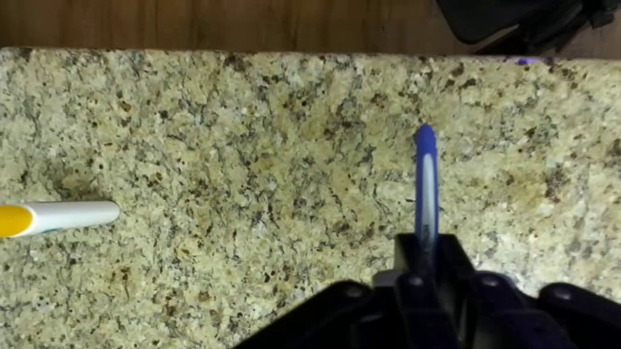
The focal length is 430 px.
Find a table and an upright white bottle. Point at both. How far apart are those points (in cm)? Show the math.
Table: pixel (240, 148), depth ≈ 35.9 cm
Upright white bottle: pixel (75, 216), depth ≈ 33.4 cm
Difference across the image ≈ 13.3 cm
Depth difference = 35.9 - 33.4 = 2.5 cm
Total distance = √(difference across the image² + depth difference²) = √(13.3² + 2.5²) = 13.5 cm
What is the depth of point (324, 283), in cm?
35.3
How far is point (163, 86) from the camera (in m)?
0.369
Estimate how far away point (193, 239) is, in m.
0.372
